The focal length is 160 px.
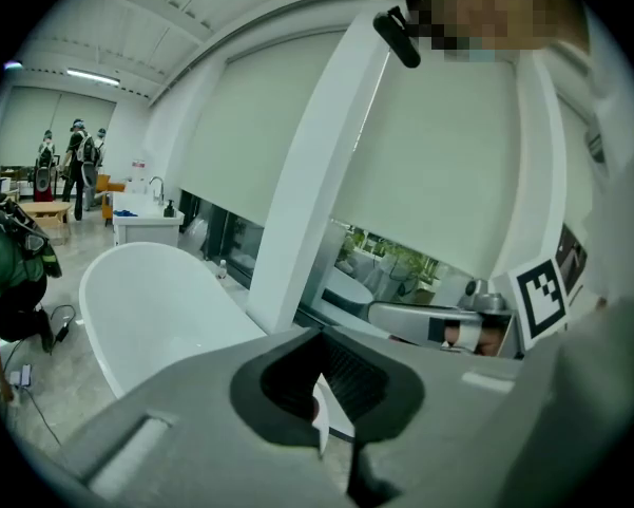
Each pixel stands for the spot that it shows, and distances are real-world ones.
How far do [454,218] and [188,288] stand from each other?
146.0 cm

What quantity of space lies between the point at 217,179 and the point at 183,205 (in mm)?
907

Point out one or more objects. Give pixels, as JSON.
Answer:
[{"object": "bathtub", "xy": [154, 300]}]

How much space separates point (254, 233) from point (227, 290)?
23.14 inches

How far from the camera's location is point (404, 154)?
0.569 meters

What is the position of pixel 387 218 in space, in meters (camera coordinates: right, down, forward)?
(0.303, -0.155, 0.636)

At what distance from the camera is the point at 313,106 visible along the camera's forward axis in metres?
0.542

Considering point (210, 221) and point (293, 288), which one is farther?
point (210, 221)

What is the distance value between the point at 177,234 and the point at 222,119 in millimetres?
1032

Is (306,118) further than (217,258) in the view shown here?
No

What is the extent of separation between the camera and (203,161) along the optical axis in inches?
44.25

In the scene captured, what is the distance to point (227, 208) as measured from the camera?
1021 mm

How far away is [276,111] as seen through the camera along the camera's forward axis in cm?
78.6

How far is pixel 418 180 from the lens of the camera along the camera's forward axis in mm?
562

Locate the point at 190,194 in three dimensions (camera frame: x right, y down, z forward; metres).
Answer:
(-1.459, -0.676, 1.498)

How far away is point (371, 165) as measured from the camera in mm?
633

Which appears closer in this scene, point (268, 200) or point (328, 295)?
point (268, 200)

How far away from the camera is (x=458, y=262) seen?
52.7 centimetres
